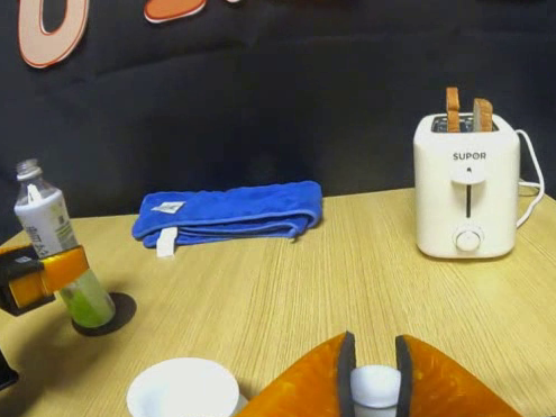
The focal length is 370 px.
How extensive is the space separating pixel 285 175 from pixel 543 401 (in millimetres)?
610

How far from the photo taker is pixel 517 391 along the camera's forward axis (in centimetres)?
20.3

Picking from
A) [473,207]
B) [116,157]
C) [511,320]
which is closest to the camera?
[511,320]

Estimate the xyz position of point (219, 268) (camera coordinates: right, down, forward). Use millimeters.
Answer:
(-91, 102, 537)

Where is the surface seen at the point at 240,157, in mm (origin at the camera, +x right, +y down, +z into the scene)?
(-76, -111, 710)

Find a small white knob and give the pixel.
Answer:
[375,384]

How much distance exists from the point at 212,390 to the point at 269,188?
53.2 centimetres

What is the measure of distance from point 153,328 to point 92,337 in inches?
3.51

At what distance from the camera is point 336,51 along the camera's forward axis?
0.557 meters

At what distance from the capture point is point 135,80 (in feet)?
2.117

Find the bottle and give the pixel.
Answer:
[46,218]

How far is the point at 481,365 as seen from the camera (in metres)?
0.246

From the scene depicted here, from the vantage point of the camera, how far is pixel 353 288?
42.3cm

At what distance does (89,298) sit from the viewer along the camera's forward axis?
390 millimetres

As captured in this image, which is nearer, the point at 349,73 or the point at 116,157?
the point at 349,73

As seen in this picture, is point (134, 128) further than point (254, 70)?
Yes

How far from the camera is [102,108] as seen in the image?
0.685 m

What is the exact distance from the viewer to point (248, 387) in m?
0.290

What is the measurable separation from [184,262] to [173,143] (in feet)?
0.948
